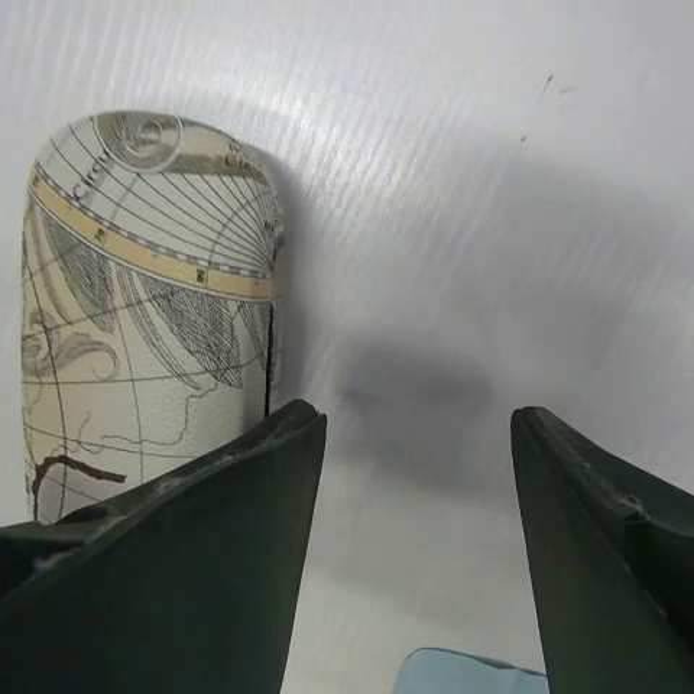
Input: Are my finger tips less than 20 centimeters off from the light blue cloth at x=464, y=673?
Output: yes
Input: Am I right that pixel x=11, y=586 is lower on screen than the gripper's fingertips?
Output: yes
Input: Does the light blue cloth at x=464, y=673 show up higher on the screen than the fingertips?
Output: no
